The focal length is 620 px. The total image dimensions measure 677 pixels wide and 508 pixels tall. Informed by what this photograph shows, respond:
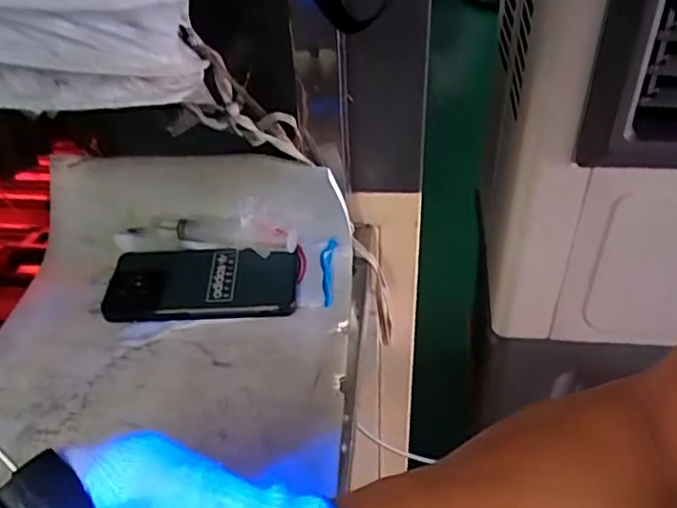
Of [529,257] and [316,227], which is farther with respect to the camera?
[529,257]

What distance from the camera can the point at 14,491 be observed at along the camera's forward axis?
0.849 ft

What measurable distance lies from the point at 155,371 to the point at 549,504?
306mm

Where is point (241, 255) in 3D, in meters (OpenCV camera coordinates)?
(-0.089, 0.001, 0.568)

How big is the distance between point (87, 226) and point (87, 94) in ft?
0.892

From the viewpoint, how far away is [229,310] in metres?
0.520

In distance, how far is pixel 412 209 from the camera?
635 millimetres

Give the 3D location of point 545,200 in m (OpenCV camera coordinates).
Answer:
(0.225, -0.059, 0.683)

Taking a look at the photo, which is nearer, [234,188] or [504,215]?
[234,188]

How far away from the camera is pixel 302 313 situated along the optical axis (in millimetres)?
530

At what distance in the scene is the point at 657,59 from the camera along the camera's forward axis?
570 millimetres

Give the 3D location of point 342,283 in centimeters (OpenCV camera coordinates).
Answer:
(0.3, 2.7, 57.5)

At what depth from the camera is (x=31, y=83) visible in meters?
0.342

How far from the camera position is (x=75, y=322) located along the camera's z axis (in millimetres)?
530

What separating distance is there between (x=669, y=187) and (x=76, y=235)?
60.7cm

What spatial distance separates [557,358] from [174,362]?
0.547m

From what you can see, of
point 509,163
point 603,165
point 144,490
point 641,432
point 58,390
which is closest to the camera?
point 144,490

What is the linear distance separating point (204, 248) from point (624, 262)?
482 millimetres

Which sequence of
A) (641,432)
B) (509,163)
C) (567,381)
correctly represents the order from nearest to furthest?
1. (641,432)
2. (509,163)
3. (567,381)

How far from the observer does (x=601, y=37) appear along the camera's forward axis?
569mm

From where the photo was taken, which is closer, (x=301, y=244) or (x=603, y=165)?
(x=301, y=244)

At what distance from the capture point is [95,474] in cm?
26.8

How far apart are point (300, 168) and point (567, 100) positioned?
0.276 metres
